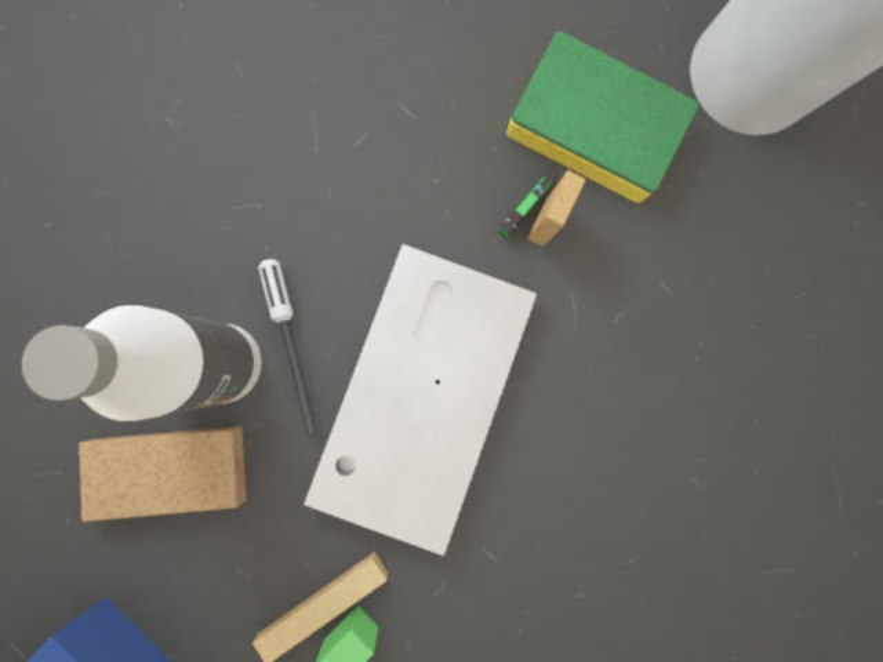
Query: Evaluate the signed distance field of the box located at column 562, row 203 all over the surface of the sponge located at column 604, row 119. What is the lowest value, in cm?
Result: 3 centimetres.
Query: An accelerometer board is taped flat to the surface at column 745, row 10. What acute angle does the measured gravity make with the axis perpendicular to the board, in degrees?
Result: 89 deg.
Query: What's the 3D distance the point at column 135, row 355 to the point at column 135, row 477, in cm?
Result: 15 centimetres.
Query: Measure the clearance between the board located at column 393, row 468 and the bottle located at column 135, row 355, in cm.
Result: 7 centimetres.
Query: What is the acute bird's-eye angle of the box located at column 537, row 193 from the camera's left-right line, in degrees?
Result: 50 deg.
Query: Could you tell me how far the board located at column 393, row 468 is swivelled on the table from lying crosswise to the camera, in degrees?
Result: 70 deg.
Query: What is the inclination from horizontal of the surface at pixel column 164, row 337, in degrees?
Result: 63 deg.
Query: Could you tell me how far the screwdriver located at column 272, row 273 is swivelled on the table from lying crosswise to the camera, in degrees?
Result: 75 deg.
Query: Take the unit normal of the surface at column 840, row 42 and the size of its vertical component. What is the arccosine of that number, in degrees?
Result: 90 deg.
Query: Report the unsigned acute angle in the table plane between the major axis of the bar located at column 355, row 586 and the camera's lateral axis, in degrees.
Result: 34 deg.
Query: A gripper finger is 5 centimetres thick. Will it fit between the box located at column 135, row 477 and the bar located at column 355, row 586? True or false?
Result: True.
